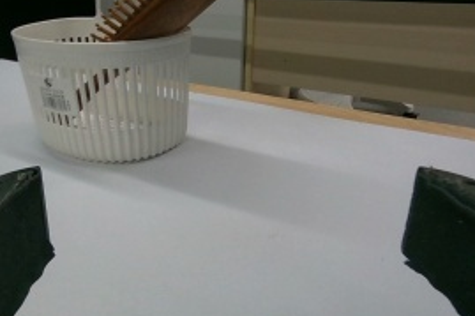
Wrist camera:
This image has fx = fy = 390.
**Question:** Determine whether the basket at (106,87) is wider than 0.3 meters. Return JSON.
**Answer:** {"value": false}

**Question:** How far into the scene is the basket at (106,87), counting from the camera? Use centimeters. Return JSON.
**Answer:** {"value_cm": 29.2}

